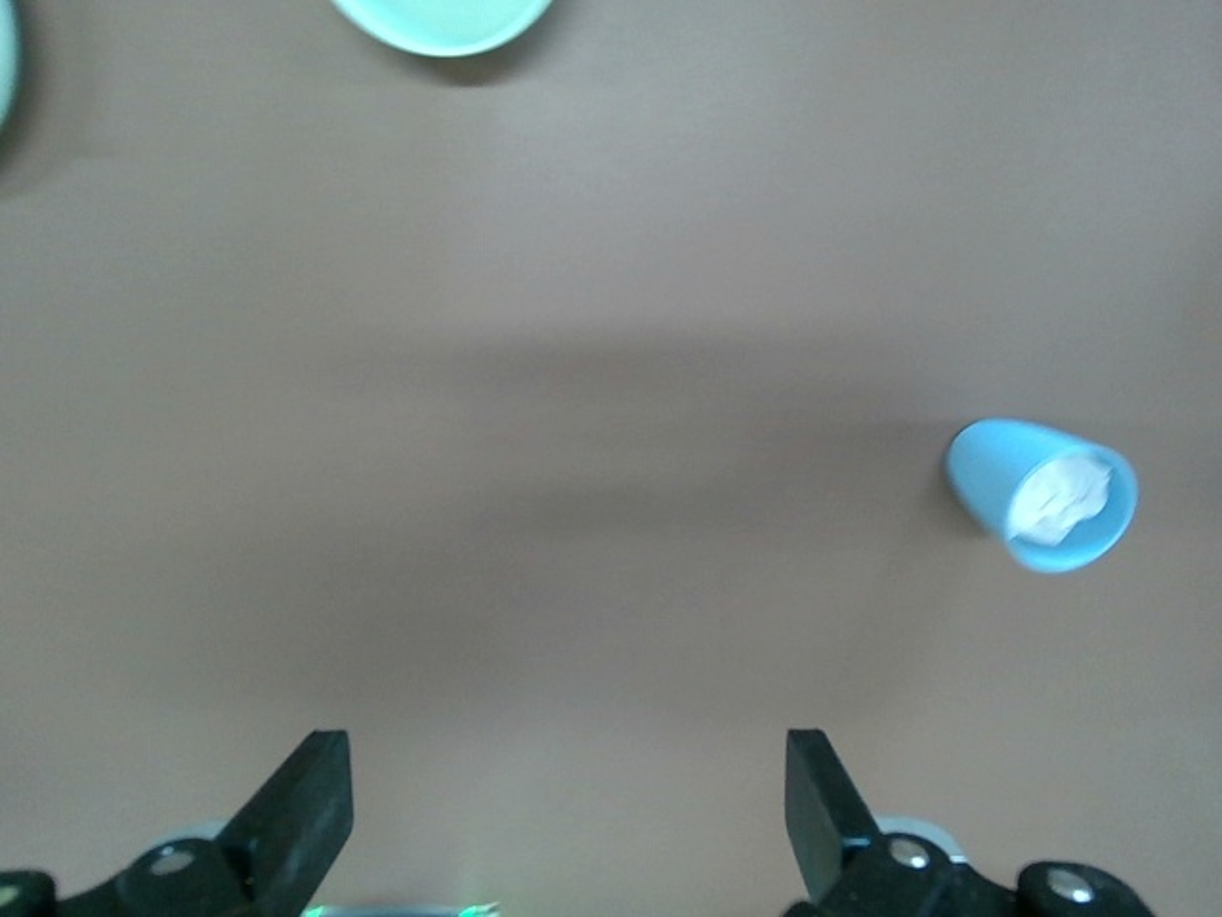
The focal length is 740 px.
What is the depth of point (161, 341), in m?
0.475
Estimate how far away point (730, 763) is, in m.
0.613
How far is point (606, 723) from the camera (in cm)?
59.3
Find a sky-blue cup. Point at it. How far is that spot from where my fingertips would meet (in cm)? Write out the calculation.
Where the fingertips would meet: pixel (570, 746), depth ≈ 16.4 cm
Sky-blue cup: pixel (995, 453), depth ≈ 46.9 cm
Forward = object depth - fingertip depth = 46.9 - 16.4 = 30.5 cm
Right of the fingertips ≈ 25.1 cm
Down from the fingertips ≈ -7.1 cm
Straight-line distance = √(forward² + right² + down²) = √(30.5² + 25.1² + (-7.1)²) = 40.1 cm
